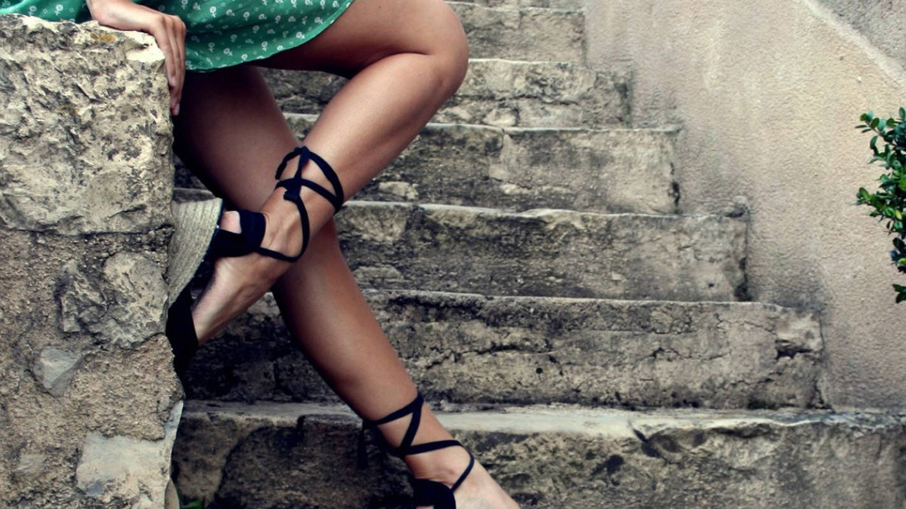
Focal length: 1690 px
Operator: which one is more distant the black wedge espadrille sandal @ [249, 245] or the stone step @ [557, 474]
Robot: stone step
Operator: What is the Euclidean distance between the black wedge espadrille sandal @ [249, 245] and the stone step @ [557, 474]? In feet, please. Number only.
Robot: 2.1
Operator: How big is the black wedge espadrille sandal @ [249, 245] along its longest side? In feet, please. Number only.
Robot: 1.0
